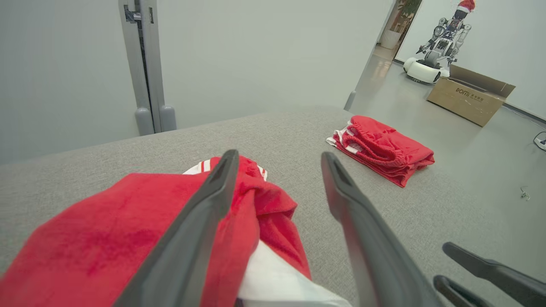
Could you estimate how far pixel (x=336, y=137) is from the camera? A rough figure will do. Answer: Roughly 0.40 m from the viewpoint.
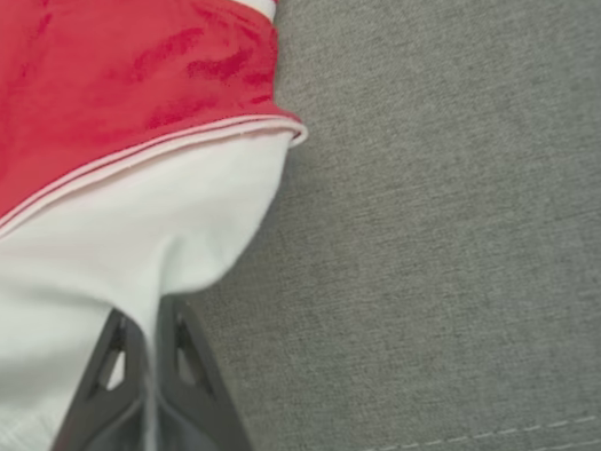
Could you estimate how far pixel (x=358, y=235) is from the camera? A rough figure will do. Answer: Roughly 0.19 m from the viewpoint.
